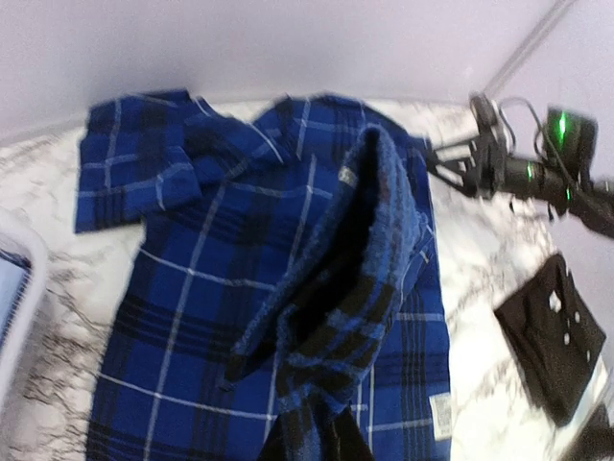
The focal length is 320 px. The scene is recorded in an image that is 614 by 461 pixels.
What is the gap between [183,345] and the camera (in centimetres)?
27.6

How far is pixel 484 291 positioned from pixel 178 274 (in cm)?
40.8

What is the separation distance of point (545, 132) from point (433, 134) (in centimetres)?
26.3

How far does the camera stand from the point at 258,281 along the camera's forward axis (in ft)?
1.042

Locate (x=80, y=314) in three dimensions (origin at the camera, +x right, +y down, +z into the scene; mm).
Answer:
(-230, 76, 257)

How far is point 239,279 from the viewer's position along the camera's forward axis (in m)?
0.318

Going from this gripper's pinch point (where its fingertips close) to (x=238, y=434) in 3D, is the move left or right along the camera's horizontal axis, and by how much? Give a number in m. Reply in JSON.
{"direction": "left", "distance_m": 0.069}

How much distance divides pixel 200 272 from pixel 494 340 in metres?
0.394

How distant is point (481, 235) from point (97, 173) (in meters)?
0.553

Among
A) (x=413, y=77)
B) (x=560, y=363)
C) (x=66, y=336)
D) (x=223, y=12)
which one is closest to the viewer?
(x=66, y=336)

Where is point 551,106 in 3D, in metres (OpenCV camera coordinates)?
(0.523, -0.287, 0.538)

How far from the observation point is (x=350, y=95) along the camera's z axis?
55.3 centimetres

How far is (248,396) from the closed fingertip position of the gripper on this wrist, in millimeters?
213

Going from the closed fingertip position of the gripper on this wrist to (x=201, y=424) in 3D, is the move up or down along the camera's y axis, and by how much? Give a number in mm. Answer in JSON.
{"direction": "down", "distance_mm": 116}

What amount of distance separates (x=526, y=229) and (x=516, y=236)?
4.9cm

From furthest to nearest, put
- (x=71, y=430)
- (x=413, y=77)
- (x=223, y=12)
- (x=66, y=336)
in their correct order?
(x=413, y=77)
(x=223, y=12)
(x=66, y=336)
(x=71, y=430)

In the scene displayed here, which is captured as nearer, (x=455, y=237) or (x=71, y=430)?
(x=71, y=430)

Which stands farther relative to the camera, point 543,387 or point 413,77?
point 413,77

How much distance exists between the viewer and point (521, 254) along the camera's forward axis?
0.496m

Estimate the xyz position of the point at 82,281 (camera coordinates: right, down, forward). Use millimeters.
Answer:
(-235, 46, 271)

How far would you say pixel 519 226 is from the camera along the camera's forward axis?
1.742ft

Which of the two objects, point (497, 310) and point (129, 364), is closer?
point (129, 364)

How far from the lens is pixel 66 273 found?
268 millimetres

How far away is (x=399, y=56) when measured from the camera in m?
0.498

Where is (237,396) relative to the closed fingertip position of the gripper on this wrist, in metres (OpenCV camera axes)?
(-0.071, 0.094, 0.178)

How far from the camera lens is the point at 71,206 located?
0.982 feet

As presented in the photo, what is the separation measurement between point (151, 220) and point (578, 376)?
0.644 meters
